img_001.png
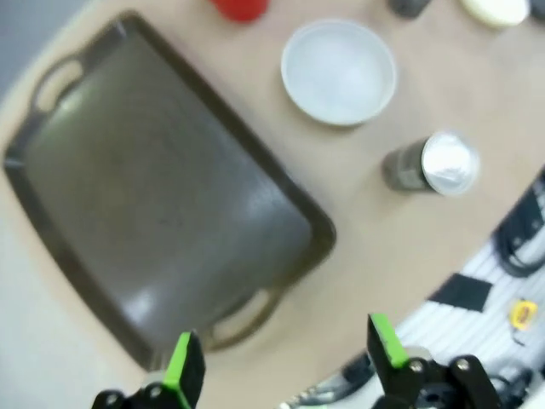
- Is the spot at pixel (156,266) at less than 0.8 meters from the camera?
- yes
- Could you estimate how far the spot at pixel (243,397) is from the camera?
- 0.347 meters
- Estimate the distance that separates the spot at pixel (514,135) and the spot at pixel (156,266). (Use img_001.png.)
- 0.527 meters
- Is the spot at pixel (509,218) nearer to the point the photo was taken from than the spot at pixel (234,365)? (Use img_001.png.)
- no
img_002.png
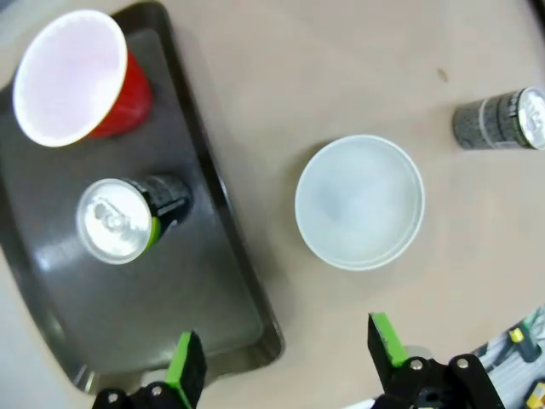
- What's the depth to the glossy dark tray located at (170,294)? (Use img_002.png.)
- 0.296 meters
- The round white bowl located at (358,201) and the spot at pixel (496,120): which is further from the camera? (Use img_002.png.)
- the round white bowl located at (358,201)
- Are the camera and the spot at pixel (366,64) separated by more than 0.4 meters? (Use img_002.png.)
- no
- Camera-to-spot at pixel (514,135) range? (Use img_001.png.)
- 0.347 meters
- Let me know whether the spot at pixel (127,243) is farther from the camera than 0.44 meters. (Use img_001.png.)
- no
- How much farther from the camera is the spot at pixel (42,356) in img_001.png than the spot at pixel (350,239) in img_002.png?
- 0.049 meters
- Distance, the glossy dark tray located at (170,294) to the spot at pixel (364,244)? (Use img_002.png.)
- 0.201 meters
